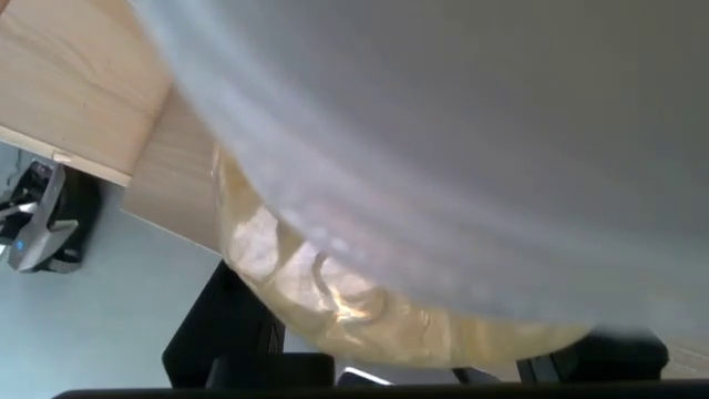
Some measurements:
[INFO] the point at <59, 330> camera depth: 174.4cm
